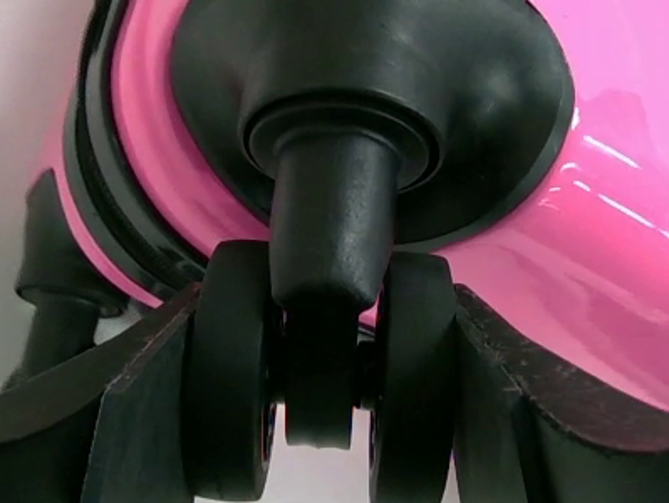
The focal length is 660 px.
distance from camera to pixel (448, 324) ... 5 inches.
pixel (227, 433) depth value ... 4 inches.
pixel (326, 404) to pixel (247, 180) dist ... 2 inches.
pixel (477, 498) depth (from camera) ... 4 inches.
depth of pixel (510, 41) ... 5 inches.
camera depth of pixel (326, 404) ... 5 inches.
